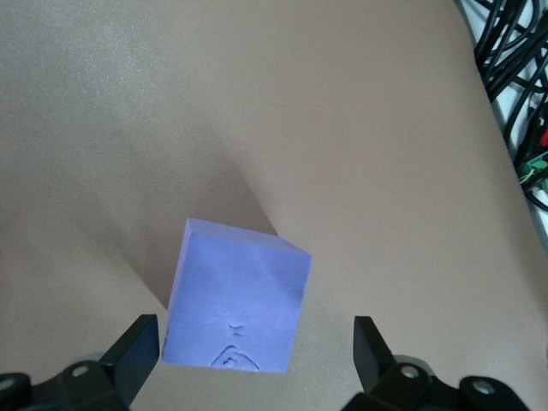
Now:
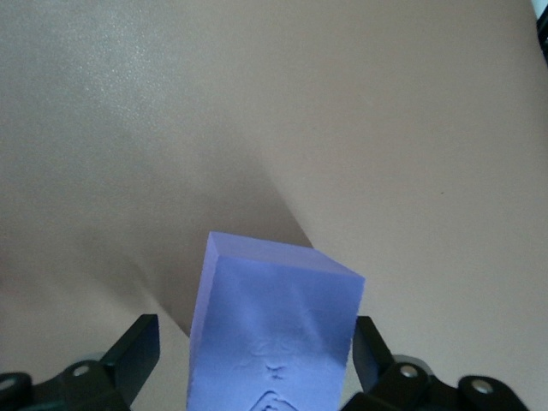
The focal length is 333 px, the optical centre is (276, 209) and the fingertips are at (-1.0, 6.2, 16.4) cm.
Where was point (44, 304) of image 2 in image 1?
[41, 275]
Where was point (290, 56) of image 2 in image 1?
[261, 69]
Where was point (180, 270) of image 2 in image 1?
[161, 250]
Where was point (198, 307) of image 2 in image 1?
[175, 280]
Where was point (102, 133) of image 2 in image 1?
[96, 130]
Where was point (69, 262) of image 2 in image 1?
[64, 240]
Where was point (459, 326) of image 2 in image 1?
[405, 308]
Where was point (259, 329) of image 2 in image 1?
[223, 294]
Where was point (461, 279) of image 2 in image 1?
[408, 267]
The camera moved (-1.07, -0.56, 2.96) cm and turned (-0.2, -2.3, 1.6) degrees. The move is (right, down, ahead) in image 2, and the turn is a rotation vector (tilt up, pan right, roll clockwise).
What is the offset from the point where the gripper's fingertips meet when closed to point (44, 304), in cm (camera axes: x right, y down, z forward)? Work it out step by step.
Match in image 1: (41, 275)
Lens distortion: small
With the camera's turn undone = (41, 275) rotated by (0.2, 2.3, -1.6) degrees = (62, 278)
Parallax in y = 278 - 304 = -26 px
Pixels from centre = 278 - 209 = 69 px
Depth = (focal length * move down - pixels from centre * move ahead) / parallax = (333 * (-0.56) - 69 * 2.96) / (-26) = (-186.48 - 204.24) / (-26) = -390.72 / (-26) = 15.0 cm
Right of the camera: about -10.6 cm
Down from the camera: about 4.3 cm
From the fingertips = (right, down, depth) - fingertips = (-10.6, 4.3, 15.0) - (-1.0, 6.2, 16.4) = (-9.6, -1.9, -1.4) cm
Would the fingertips close on that exact spot? no
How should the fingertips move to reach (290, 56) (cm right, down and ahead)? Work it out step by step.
Match in image 1: (261, 69)
Lens distortion: small
With the camera's turn undone = (261, 69) rotated by (0.2, 2.3, -1.6) degrees = (270, 68)
Parallax in x = 270 - 290 = -20 px
Pixels from centre = 270 - 276 = -6 px
Depth = (focal length * move right - pixels from centre * move ahead) / parallax = (333 * (-1.07) - (-6) * 2.96) / (-20) = (-356.31 - (-17.76)) / (-20) = -338.55 / (-20) = 16.9 cm
Right of the camera = (x - centre x) * depth / focal length = (290 - 276) * 16.9 / 333 = 0.7 cm
Down from the camera = (y - centre y) * depth / focal length = (56 - 209) * 16.9 / 333 = -7.8 cm
From the fingertips = (right, down, depth) - fingertips = (0.7, -7.8, 16.9) - (-1.0, 6.2, 16.4) = (1.7, -14.0, 0.5) cm
Would the fingertips close on that exact spot? no
